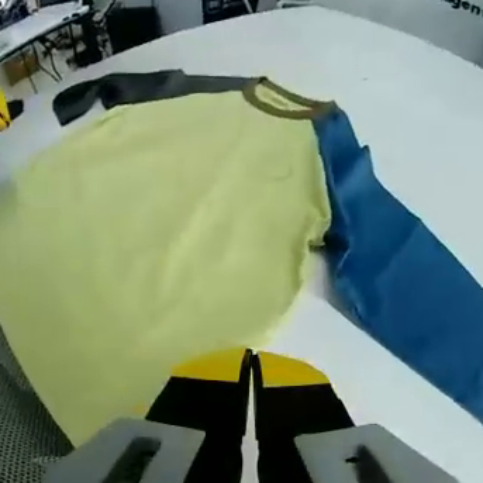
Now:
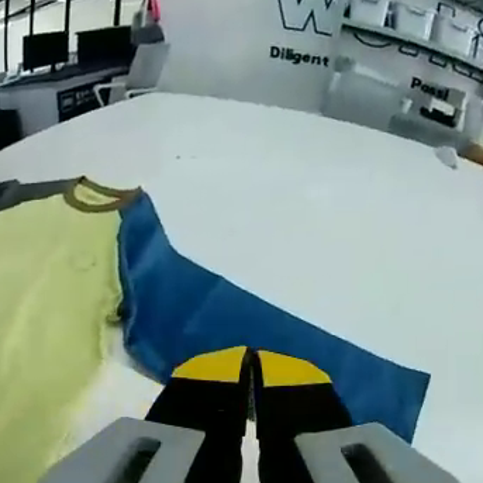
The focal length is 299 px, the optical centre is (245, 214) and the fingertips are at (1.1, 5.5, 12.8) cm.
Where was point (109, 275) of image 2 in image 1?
[312, 193]
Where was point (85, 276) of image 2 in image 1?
[279, 187]
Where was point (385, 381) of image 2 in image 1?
out of view
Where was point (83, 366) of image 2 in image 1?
[279, 292]
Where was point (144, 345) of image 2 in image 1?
[347, 282]
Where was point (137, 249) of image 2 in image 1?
[342, 171]
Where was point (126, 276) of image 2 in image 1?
[336, 200]
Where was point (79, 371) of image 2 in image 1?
[273, 296]
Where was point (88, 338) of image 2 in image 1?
[285, 261]
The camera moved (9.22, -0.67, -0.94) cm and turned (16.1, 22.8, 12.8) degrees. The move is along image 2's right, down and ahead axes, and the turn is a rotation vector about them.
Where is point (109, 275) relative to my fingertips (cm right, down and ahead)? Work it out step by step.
Match in image 1: (312, 193)
Lens distortion: too large to triangulate
Depth by eye ≈ 27.7 cm
Right of the camera ≈ -13.8 cm
Down from the camera ≈ 6.2 cm
Offset = (right, down, depth) - fingertips = (-13.8, 6.2, 27.7) - (1.1, 5.5, 12.8) = (-14.9, 0.7, 14.9) cm
Between the fingers? no
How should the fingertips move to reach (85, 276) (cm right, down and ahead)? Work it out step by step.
Match in image 1: (279, 187)
Lens distortion: too large to triangulate
Depth by eye ≈ 27.5 cm
Right of the camera ≈ -16.7 cm
Down from the camera ≈ 6.5 cm
Offset = (right, down, depth) - fingertips = (-16.7, 6.5, 27.5) - (1.1, 5.5, 12.8) = (-17.8, 1.0, 14.7) cm
Between the fingers? no
